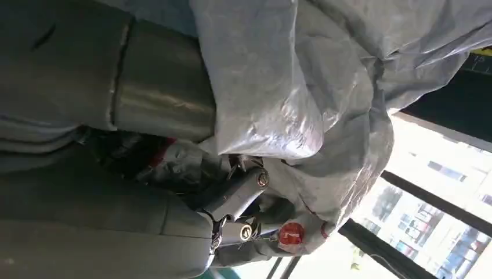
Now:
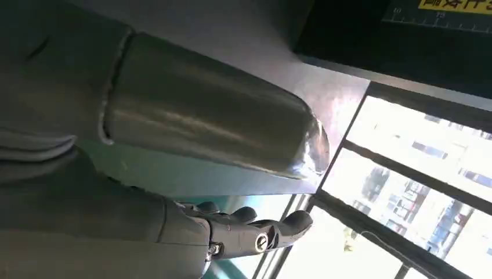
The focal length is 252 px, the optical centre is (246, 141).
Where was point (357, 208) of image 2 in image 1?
[367, 227]
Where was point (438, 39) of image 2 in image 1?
[475, 84]
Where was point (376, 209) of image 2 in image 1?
[387, 228]
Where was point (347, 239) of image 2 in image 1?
[355, 256]
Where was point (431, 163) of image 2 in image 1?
[448, 185]
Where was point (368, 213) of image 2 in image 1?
[377, 232]
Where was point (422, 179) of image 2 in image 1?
[436, 202]
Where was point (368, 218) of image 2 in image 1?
[377, 239]
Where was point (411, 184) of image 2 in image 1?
[425, 205]
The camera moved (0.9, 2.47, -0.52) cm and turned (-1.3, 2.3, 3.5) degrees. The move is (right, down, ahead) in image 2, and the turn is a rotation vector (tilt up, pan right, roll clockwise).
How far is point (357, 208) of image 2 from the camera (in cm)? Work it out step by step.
Match in image 1: (367, 227)
Lens distortion: small
With the camera's turn undone = (367, 227) rotated by (1.3, -2.3, -3.5) degrees = (359, 212)
Shift in y = 212 - 208 = 4 px, too small to triangulate
Estimated depth ≈ 195.1 cm
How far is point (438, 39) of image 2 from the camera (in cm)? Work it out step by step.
Match in image 1: (475, 84)
Lens distortion: small
With the camera's turn undone = (475, 84) rotated by (1.3, -2.3, -3.5) degrees = (455, 67)
Shift in y = 67 - 39 = 28 px
Pixels from centre = 67 - 141 = -74 px
Depth = (focal length * move down - pixels from centre * move ahead) / shift = (252 * 2.47 - (-74) * (-0.52)) / 28 = (622.44 - 38.48) / 28 = 583.96 / 28 = 20.9 cm
